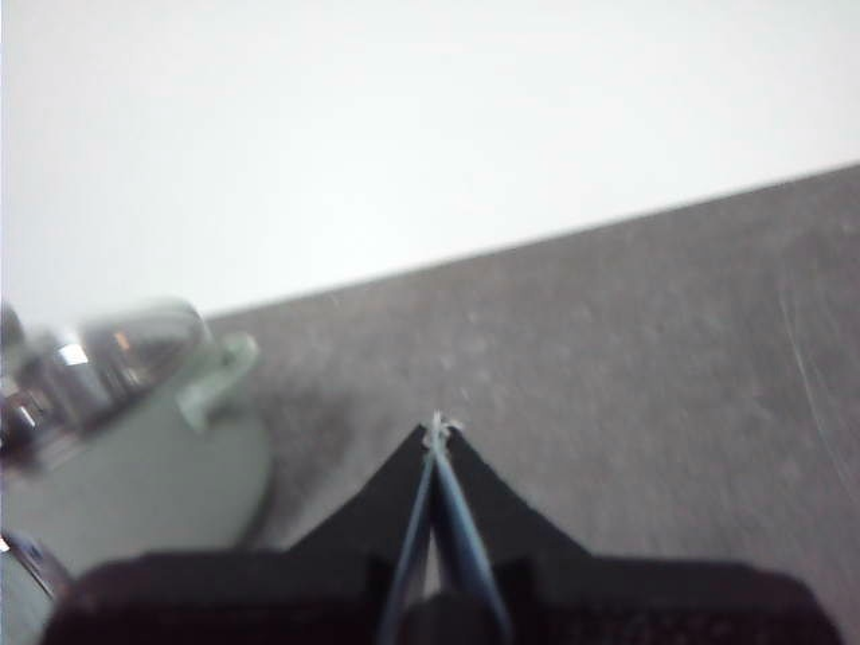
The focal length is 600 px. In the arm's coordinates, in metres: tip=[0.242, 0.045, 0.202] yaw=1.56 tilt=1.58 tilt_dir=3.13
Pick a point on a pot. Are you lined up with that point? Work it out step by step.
Pot: pixel (126, 444)
Spot straight below the gripper: below the picture
Error right in the picture ≈ -0.191 m
Error up in the picture ≈ 0.168 m
Picture right, in the arm's axes = (cos(yaw), sin(yaw)) = (cos(1.56), sin(1.56)) = (0.011, 1.000)
Picture up, in the arm's axes = (-sin(yaw), cos(yaw)) = (-1.000, 0.011)
Move = error right × picture right + error up × picture up = -0.191 × (0.011, 1.000) + 0.168 × (-1.000, 0.011) = (-0.170, -0.189) m
New position = tip + move = (0.242, 0.045) + (-0.170, -0.189) = (0.072, -0.144) m
Distance to move = √((-0.170)² + (-0.189)²) = 0.254 m
Lined up (within 0.02 m)? 0.254 ≥ 0.02, so no
